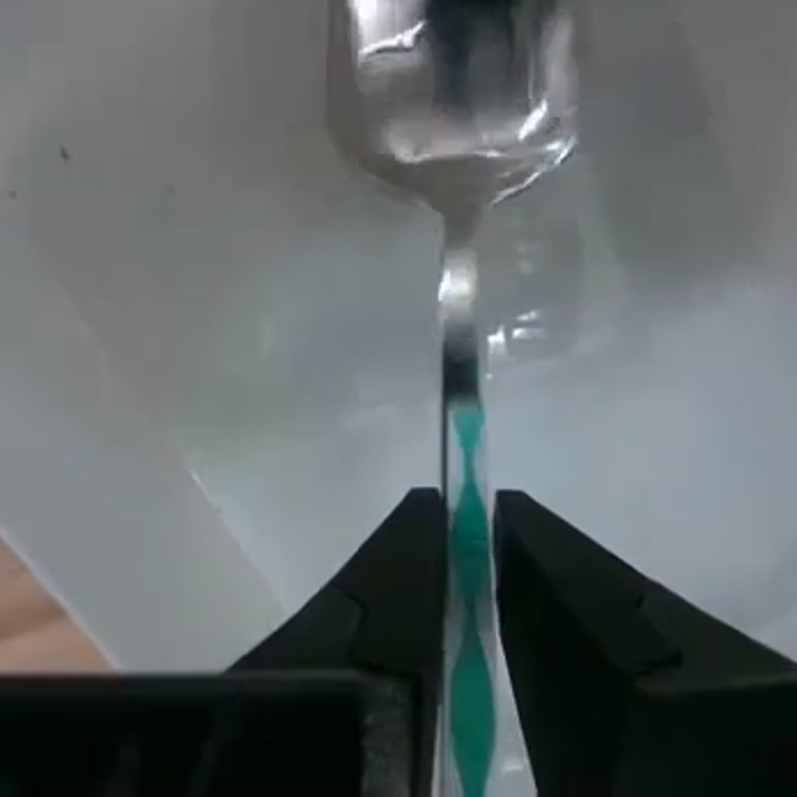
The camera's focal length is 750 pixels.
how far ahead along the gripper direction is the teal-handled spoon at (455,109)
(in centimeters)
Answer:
approximately 4.1 cm
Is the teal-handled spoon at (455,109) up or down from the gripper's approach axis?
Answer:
up
